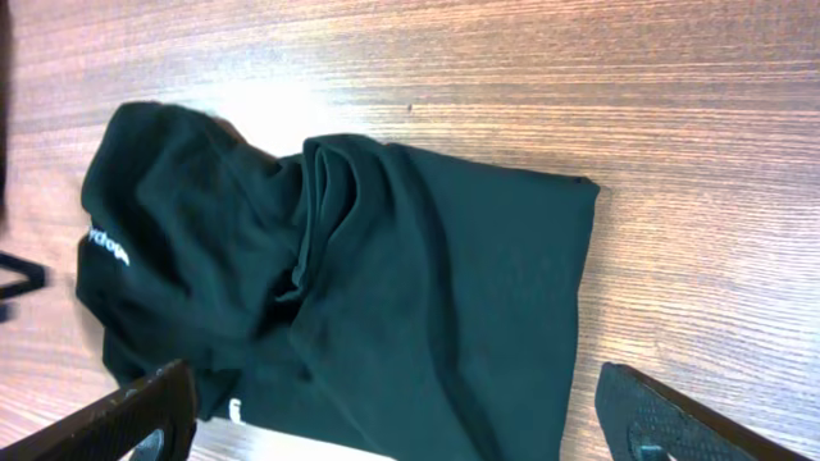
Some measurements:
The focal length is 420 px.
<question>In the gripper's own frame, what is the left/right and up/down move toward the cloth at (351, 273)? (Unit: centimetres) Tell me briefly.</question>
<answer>You'd move 3.7 cm left and 6.9 cm down.</answer>
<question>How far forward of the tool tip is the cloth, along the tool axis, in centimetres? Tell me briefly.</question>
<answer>Roughly 16.5 cm.</answer>
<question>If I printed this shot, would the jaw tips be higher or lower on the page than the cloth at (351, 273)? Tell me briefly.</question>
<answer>In the shot, the jaw tips appear lower than the cloth at (351, 273).</answer>
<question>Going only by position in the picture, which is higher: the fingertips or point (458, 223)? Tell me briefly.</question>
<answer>Point (458, 223) is higher in the picture.</answer>
